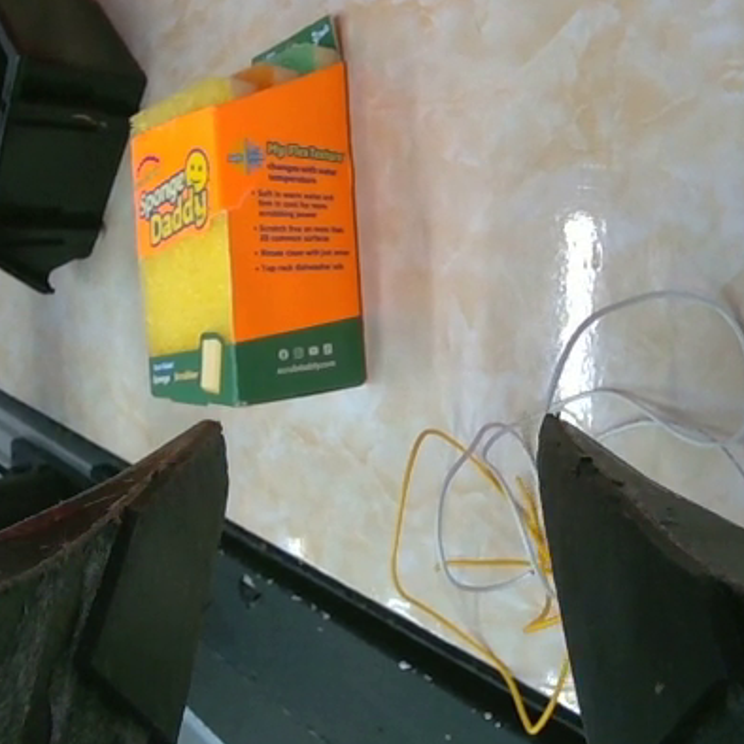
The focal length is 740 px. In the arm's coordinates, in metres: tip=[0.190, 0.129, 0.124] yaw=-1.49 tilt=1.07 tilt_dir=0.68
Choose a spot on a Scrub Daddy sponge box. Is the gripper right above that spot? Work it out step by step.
Scrub Daddy sponge box: pixel (244, 212)
Going straight down, the gripper lands at: (654, 381)
Gap right in the picture ≈ -0.134 m
Gap up in the picture ≈ 0.056 m
Picture right, in the arm's axes = (cos(yaw), sin(yaw)) = (cos(-1.49), sin(-1.49)) = (0.081, -0.997)
Picture up, in the arm's axes = (-sin(yaw), cos(yaw)) = (0.997, 0.081)
Move = gap right * picture right + gap up * picture up = -0.134 * (0.081, -0.997) + 0.056 * (0.997, 0.081) = (0.045, 0.138) m
Goal = tip + move = (0.190, 0.129) + (0.045, 0.138) = (0.235, 0.267) m
Length of the move = sqrt(0.045^2 + 0.138^2) = 0.145 m
Lined up (within 0.02 m)? 0.145 >= 0.02, so no
